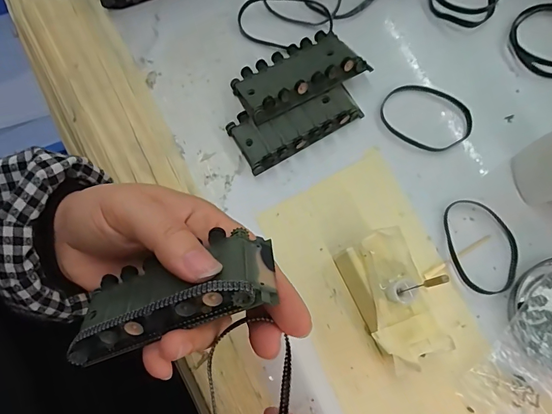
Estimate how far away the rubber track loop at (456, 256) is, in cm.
28.1
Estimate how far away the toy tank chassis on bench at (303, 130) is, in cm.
29.3
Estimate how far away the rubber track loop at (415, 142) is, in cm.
29.8
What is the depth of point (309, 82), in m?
0.283
